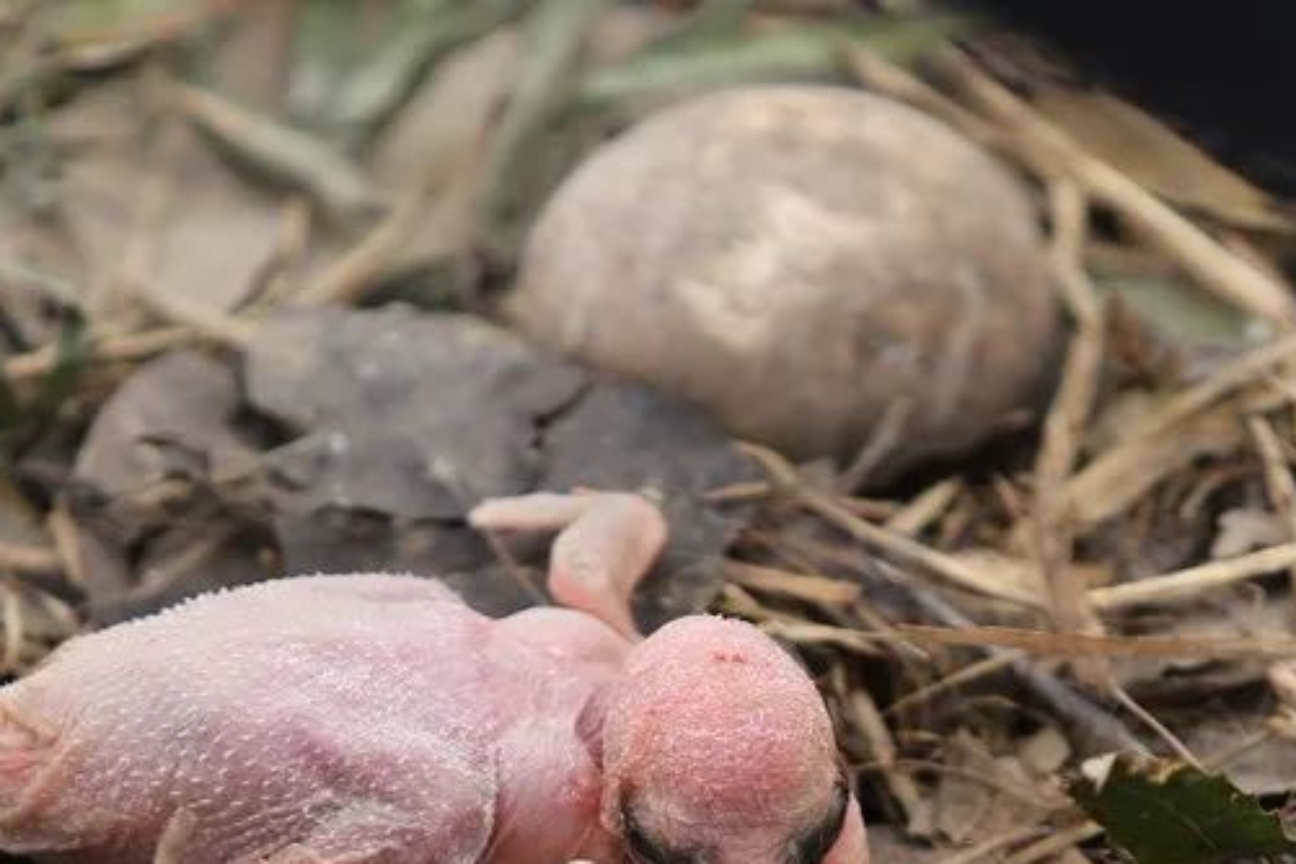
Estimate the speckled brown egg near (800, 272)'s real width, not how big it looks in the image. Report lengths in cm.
5.4 centimeters.
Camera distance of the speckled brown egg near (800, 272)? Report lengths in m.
0.490 meters.
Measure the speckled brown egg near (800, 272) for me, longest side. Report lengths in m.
0.080 meters.
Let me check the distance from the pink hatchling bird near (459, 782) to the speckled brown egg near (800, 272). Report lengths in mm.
119 millimeters.
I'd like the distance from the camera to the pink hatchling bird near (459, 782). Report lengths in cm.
41.1 centimeters.
